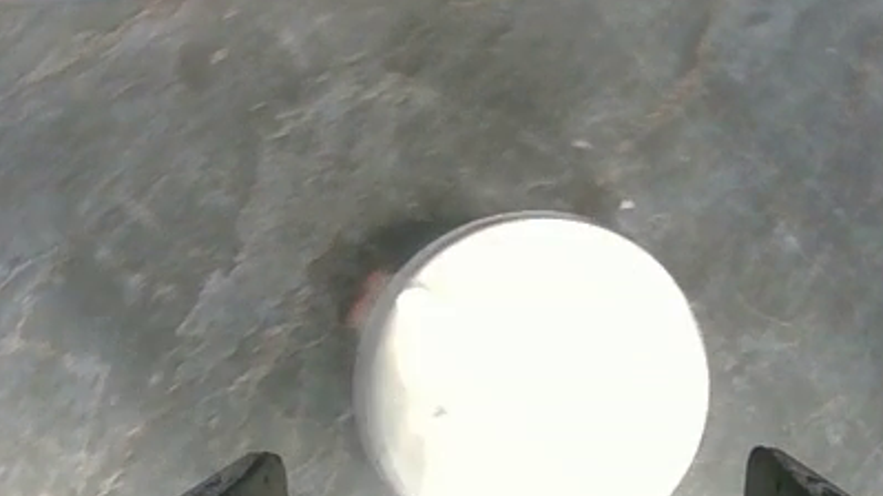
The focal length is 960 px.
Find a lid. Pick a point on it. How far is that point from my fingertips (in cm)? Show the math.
Where the fingertips would meet: pixel (511, 475), depth ≈ 14.9 cm
Lid: pixel (534, 353), depth ≈ 22.9 cm
Ahead = object depth − fingertip depth = 22.9 − 14.9 = 8.0 cm
Right of the fingertips ≈ 0.4 cm
Down from the fingertips ≈ -1.9 cm
Distance = √(ahead² + right² + down²) = √(8.0² + 0.4² + (-1.9)²) = 8.2 cm
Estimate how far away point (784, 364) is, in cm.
33.0
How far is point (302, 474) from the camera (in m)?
0.282
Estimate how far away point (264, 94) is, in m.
0.268
